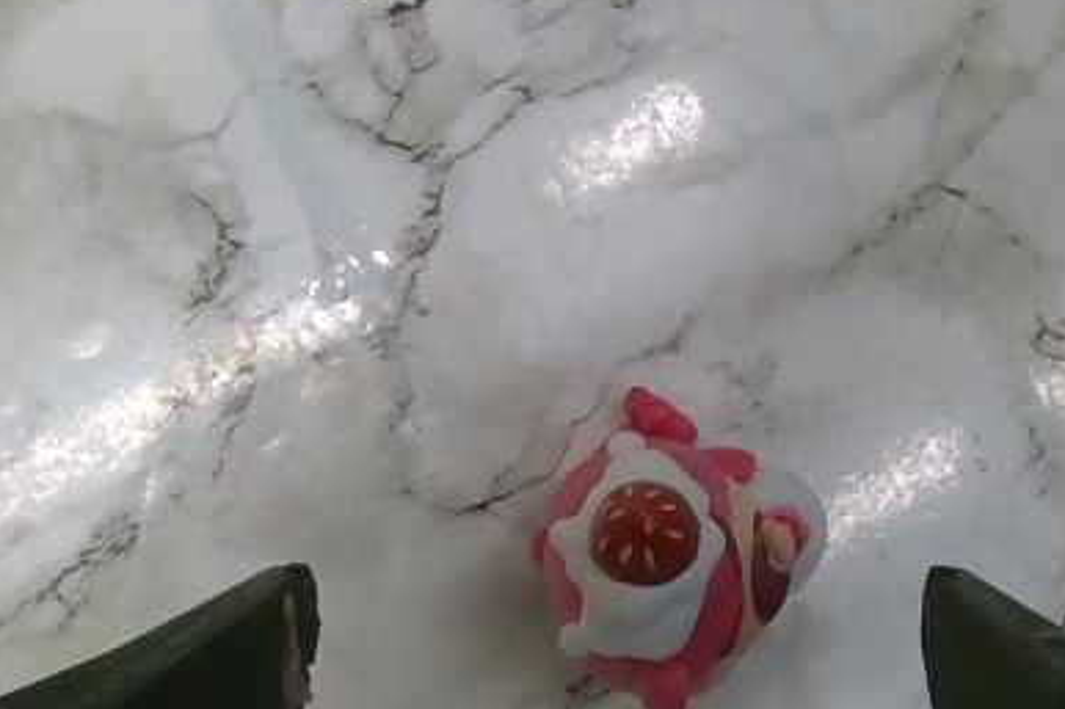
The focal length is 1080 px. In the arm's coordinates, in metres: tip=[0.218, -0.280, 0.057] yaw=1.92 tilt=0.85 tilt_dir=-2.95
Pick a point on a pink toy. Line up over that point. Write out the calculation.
Pink toy: pixel (674, 547)
Going straight down, the gripper lands at: (615, 599)
Offset right in the image ≈ 0.005 m
Offset up in the image ≈ 0.009 m
Image right, in the arm's axes = (cos(yaw), sin(yaw)) = (cos(1.92), sin(1.92)) = (-0.342, 0.940)
Image up, in the arm's axes = (-sin(yaw), cos(yaw)) = (-0.940, -0.342)
Move = offset right · image right + offset up · image up = 0.005 · (-0.342, 0.940) + 0.009 · (-0.940, -0.342) = (-0.010, 0.002) m
Target = tip + move = (0.218, -0.280) + (-0.010, 0.002) = (0.208, -0.278) m
Length of the move = √((-0.010)² + 0.002²) = 0.010 m
Already lined up (within 0.02 m)? 0.010 < 0.02, so yes
